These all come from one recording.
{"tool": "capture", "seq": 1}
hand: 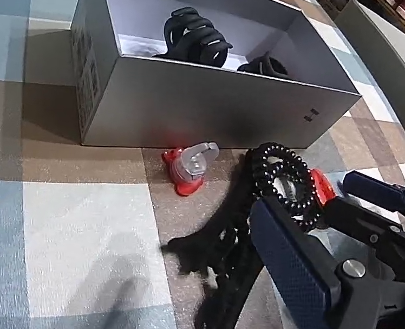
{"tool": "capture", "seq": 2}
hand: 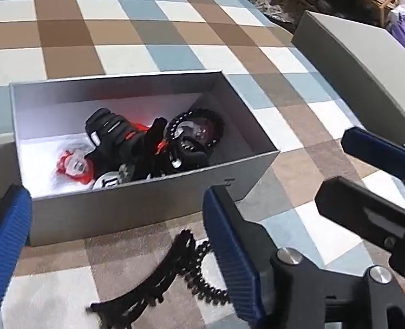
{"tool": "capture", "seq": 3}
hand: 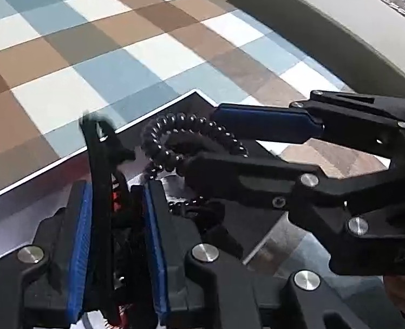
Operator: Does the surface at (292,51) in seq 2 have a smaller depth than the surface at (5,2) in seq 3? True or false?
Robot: false
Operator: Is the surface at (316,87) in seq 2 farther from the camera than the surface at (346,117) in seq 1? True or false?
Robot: true
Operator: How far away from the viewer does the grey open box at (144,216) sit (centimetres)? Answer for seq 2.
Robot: 22.7
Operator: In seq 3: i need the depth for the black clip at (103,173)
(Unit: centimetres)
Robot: 12.1
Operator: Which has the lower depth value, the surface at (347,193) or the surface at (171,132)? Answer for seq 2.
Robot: surface at (347,193)
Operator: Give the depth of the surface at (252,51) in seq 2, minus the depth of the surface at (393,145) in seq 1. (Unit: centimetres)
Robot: 10.0
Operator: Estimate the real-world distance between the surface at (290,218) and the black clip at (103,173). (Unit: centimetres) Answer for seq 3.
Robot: 7.2
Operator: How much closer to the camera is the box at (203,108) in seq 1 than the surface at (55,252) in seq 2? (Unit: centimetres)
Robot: 3.9
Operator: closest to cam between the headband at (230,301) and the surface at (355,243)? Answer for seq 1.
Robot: headband at (230,301)
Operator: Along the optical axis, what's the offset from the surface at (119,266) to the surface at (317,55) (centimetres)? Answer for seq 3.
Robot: 33.1
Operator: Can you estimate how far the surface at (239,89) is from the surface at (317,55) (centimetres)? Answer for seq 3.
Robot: 18.6
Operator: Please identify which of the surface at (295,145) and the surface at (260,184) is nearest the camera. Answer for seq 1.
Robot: surface at (260,184)
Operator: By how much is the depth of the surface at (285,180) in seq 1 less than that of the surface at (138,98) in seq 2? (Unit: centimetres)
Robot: 3.9
